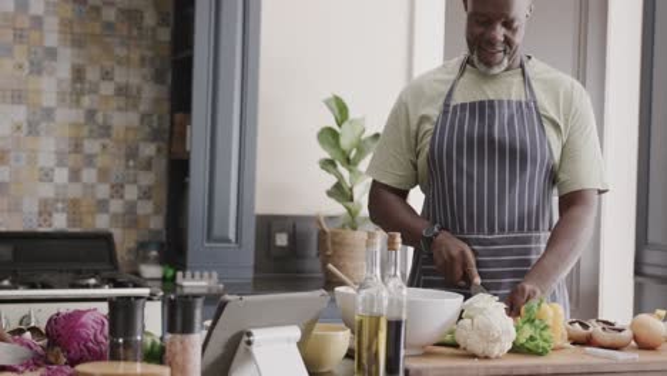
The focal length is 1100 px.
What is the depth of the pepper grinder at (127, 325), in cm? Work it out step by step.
Edge pixels: (126, 296), (126, 361)
Real size ≈ 10.0 cm
Size in the image = 361 - 296 = 65 px
Depth = focal length * real size / size in the image = 1100 * 10.0 / 65 = 169.2 cm
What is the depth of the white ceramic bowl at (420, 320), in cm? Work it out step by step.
Edge pixels: (334, 298), (463, 301)
Real size ≈ 25.8 cm
Size in the image = sqrt((463 - 334)^2 + (301 - 298)^2) = 129 px
Depth = focal length * real size / size in the image = 1100 * 25.8 / 129 = 220.0 cm
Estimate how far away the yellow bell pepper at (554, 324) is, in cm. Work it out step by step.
Edge pixels: (519, 316), (565, 316)
Real size ≈ 9.8 cm
Size in the image = 565 - 519 = 46 px
Depth = focal length * real size / size in the image = 1100 * 9.8 / 46 = 234.3 cm
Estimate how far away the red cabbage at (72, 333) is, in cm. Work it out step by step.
Edge pixels: (45, 333), (108, 333)
Real size ≈ 10.5 cm
Size in the image = 108 - 45 = 63 px
Depth = focal length * real size / size in the image = 1100 * 10.5 / 63 = 183.3 cm
